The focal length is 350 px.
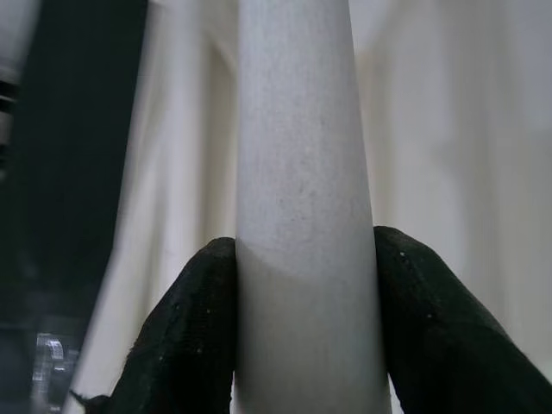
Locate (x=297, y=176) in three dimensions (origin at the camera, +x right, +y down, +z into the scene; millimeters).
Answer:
(4, -7, 76)

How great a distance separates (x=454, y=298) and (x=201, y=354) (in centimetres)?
4.6

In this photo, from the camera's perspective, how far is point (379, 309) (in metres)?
0.08

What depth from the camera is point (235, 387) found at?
0.08 metres

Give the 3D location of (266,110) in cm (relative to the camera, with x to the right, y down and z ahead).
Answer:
(-0.3, -2.3, 8.1)

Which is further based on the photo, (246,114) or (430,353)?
(246,114)

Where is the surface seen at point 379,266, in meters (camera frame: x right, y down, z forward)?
(0.023, 0.013, 0.078)

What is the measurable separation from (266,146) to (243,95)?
1.8 cm

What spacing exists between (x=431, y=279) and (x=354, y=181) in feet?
0.09

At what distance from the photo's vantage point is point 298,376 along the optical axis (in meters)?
0.07

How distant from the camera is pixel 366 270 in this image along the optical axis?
0.07m

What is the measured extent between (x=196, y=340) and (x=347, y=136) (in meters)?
0.05

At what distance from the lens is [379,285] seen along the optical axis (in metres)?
0.08

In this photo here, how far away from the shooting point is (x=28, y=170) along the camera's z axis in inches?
32.81

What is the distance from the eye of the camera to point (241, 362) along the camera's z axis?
0.251ft

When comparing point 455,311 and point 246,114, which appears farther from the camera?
point 246,114

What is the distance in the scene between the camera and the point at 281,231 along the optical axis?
0.245 feet

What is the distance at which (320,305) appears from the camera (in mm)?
71

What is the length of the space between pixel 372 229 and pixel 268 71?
1.75 inches

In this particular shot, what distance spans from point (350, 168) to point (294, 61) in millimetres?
28
